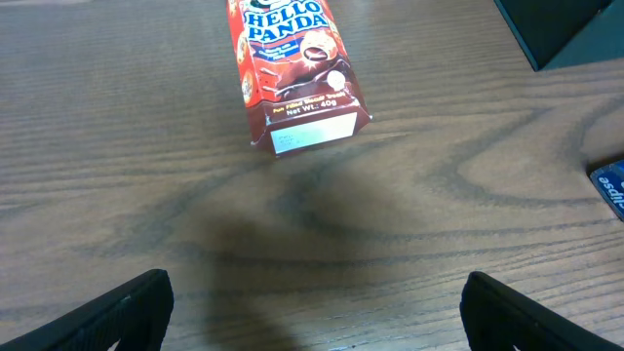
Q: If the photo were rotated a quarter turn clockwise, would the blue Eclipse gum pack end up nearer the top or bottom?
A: bottom
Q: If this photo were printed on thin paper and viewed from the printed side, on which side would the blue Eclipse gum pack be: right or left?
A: right
